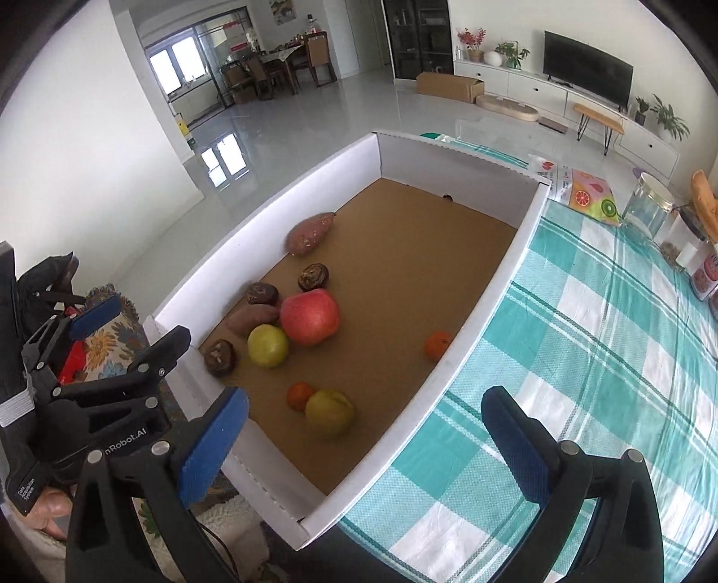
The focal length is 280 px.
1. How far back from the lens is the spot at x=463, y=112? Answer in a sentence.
The depth is 181.5 centimetres.
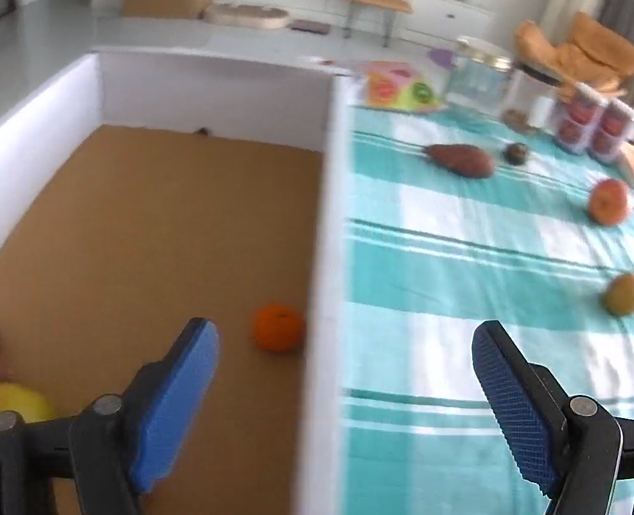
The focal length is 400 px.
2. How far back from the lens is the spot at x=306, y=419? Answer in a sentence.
The depth is 15.2 centimetres.
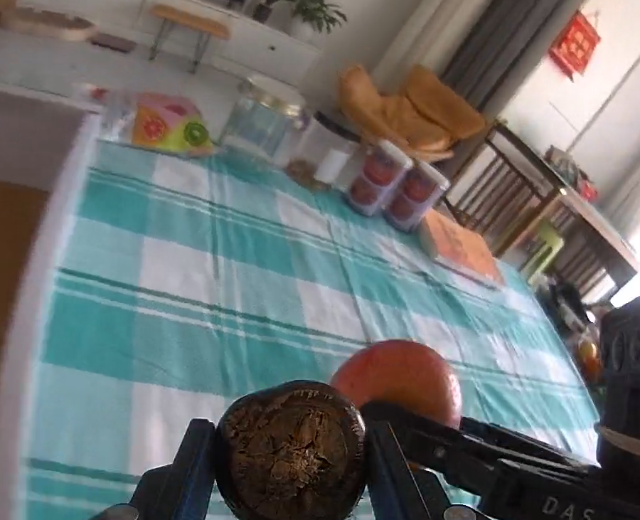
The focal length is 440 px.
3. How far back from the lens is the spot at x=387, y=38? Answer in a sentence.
The depth is 289.0 centimetres.
